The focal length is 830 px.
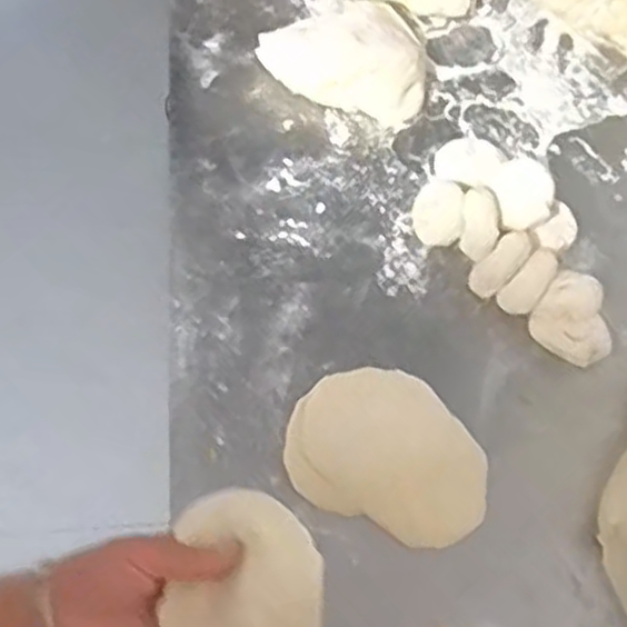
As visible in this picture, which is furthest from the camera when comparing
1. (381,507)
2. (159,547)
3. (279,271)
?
(279,271)

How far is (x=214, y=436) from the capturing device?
68.3 centimetres

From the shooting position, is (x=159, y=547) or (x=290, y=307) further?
(x=290, y=307)

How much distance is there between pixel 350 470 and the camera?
680 mm

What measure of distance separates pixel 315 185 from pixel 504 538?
1.214ft

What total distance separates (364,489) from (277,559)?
0.206 meters

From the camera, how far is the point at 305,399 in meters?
0.701

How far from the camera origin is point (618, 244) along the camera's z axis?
2.545ft

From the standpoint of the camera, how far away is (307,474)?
674mm

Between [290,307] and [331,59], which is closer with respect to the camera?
[290,307]

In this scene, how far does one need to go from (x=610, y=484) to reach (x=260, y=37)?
56.2 centimetres

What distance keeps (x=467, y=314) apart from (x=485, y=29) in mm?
373

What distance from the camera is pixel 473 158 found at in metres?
0.793

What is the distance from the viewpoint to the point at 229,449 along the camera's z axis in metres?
0.678

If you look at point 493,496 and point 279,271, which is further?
point 279,271

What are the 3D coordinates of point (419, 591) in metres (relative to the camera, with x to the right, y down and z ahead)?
(0.081, 0.212, 0.629)

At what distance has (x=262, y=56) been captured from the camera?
874mm

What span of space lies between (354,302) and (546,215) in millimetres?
192

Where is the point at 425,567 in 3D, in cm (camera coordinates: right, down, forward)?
(8.7, 19.8, 64.2)

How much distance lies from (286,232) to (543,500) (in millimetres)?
330

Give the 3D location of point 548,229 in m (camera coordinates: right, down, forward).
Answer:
(0.217, -0.078, 0.769)

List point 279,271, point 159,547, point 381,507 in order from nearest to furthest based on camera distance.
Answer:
point 159,547 < point 381,507 < point 279,271

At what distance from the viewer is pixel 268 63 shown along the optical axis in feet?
2.849
